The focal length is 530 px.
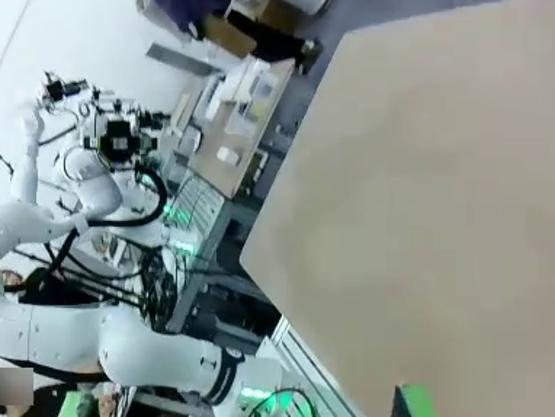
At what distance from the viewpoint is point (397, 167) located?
0.79 m

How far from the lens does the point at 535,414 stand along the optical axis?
41.1 centimetres

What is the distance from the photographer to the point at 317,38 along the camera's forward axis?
13.527 ft

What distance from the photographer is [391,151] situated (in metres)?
0.82

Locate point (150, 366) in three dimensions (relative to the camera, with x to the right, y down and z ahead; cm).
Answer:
(-24.4, 30.5, 96.4)

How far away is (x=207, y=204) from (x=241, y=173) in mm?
267

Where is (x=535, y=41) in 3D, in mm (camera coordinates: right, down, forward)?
(336, -220, 605)

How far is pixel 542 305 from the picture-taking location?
459 mm

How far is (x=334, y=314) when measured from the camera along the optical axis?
30.71 inches

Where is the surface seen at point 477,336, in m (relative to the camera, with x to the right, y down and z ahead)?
(0.214, 0.130, 0.519)

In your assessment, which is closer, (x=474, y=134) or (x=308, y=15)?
(x=474, y=134)

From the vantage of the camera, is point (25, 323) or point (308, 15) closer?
point (25, 323)

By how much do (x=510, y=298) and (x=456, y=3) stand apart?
2438 millimetres

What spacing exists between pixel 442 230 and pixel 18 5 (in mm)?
3457

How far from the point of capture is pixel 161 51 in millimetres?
3394

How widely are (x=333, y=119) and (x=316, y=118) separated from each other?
0.10 metres

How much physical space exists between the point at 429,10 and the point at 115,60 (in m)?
2.08

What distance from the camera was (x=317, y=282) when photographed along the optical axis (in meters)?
0.86

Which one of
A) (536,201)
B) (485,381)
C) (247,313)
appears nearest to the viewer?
(485,381)

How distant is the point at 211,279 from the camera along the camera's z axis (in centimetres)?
212.6

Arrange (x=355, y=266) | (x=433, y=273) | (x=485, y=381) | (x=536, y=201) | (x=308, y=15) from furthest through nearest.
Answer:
(x=308, y=15) → (x=355, y=266) → (x=433, y=273) → (x=536, y=201) → (x=485, y=381)

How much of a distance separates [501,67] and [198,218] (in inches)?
65.98
